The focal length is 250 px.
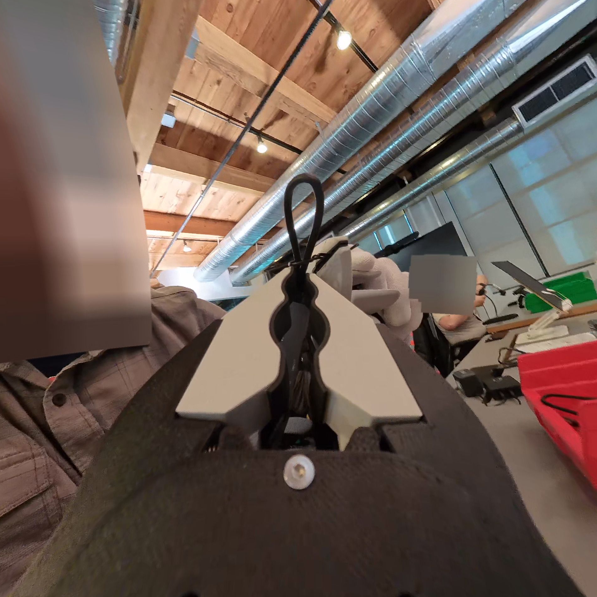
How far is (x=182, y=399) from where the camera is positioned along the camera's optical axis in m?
0.067

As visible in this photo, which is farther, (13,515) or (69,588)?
(13,515)

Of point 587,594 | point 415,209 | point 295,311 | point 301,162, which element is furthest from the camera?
point 415,209

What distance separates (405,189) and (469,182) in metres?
1.115

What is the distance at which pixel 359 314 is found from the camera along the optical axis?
0.325 feet

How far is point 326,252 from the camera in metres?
0.141

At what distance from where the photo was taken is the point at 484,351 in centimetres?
114.2

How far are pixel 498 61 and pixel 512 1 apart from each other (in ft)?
1.613

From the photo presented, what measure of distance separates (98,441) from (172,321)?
18.3cm

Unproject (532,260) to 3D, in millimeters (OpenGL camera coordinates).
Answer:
(3574, 576, -3841)

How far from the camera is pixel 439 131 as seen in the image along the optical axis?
2.826 meters

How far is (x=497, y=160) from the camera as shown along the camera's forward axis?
401.1 centimetres

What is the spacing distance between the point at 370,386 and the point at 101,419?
0.322 m

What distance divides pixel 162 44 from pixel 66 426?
214.8 centimetres

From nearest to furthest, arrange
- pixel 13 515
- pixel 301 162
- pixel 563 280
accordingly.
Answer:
pixel 13 515, pixel 563 280, pixel 301 162

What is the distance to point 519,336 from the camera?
46.69 inches

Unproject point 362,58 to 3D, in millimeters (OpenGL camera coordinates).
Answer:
(630, 2355, -2480)

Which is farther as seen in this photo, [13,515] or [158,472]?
[13,515]

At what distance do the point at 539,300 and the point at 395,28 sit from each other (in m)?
2.742

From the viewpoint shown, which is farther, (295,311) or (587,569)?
(587,569)

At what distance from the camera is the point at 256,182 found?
11.752 ft

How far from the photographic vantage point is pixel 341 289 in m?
0.140

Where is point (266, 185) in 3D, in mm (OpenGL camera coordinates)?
(-459, 1660, -3720)
